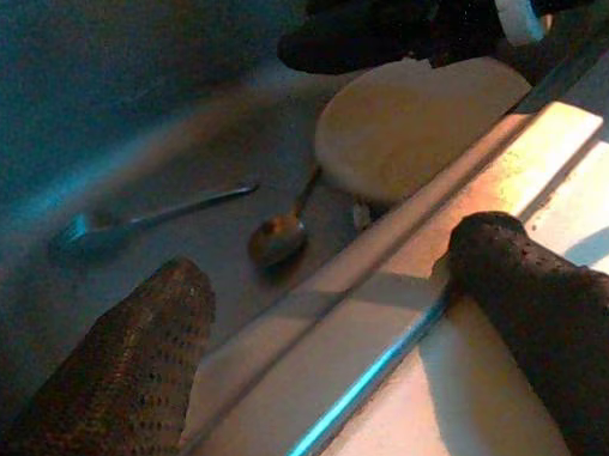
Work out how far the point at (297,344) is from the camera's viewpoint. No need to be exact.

97 millimeters

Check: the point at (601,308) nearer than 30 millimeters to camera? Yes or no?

No

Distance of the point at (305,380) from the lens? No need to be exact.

89 millimeters

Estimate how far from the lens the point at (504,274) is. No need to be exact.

86 millimeters

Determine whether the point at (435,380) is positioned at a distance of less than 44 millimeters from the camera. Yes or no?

No

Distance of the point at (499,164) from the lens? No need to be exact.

127 millimeters

